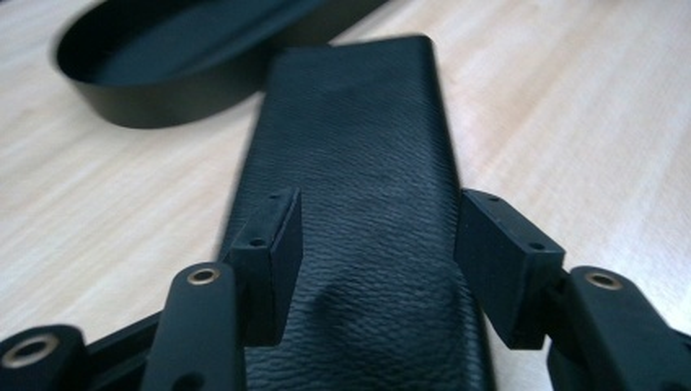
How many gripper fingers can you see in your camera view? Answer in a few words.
Two fingers
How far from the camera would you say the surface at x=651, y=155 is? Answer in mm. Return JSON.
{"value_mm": 157}
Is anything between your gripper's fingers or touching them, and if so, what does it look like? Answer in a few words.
A flat, dark, leathery rectangular object
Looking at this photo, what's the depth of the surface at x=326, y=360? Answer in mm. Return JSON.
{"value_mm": 92}
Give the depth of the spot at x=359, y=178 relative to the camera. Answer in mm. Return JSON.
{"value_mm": 150}
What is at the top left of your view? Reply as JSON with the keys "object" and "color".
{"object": "shallow tray-like container with a rounded end", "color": "black"}
